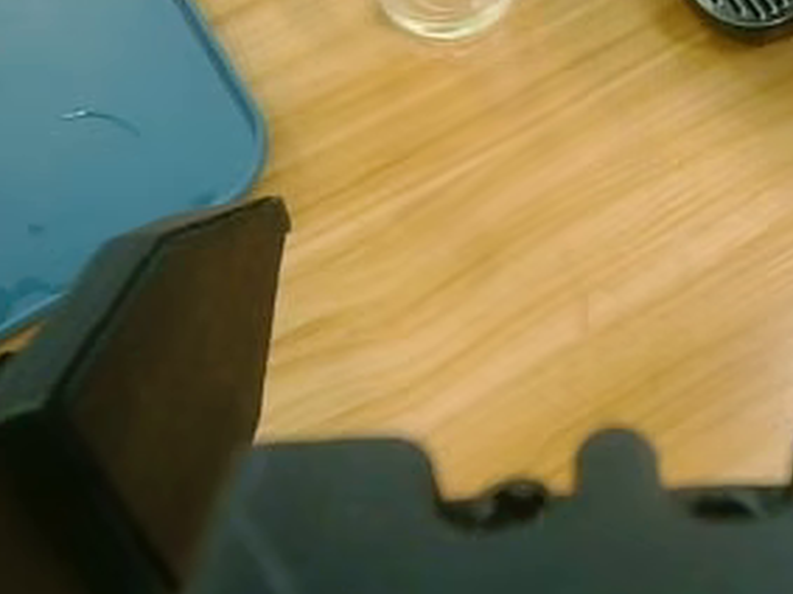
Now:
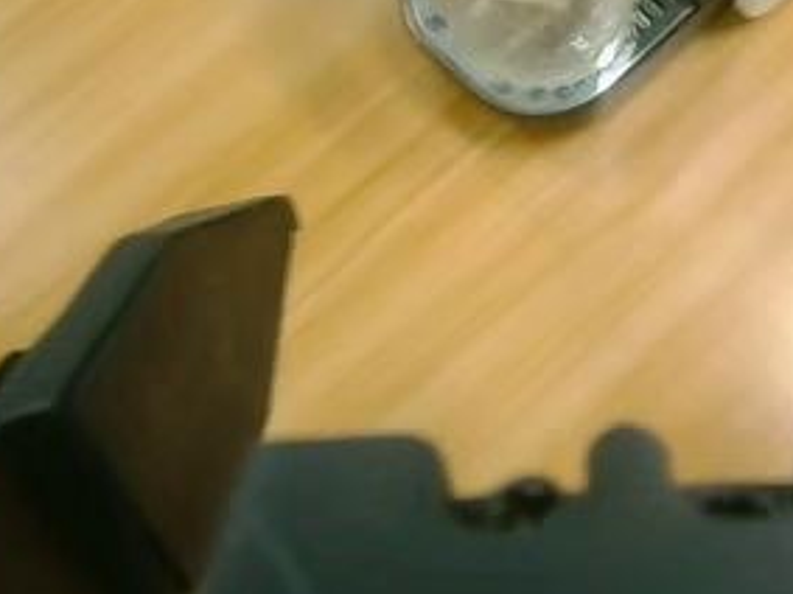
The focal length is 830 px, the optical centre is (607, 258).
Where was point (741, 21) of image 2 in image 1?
out of view
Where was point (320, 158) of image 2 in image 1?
[560, 30]
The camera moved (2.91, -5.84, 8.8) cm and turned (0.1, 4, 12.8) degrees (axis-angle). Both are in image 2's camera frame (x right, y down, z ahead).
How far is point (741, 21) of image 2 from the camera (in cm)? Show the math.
Same point in image 1: out of view, so can't triangulate
Depth ≈ 31.0 cm
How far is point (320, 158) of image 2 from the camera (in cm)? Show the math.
Same point in image 1: (560, 30)
Lens distortion: small
With the camera's turn undone = (560, 30) rotated by (-0.1, -4, -12.8) degrees = (452, 52)
Disparity in x = 452 - 320 = 132 px
Pixels from centre = 452 - 607 = -155 px
Depth = (focal length × move right - pixels from centre × move ahead) / disparity = (830 × 2.91 - (-155) × 8.8) / 132 = (2415.3 - (-1364)) / 132 = 3779.3 / 132 = 28.6 cm
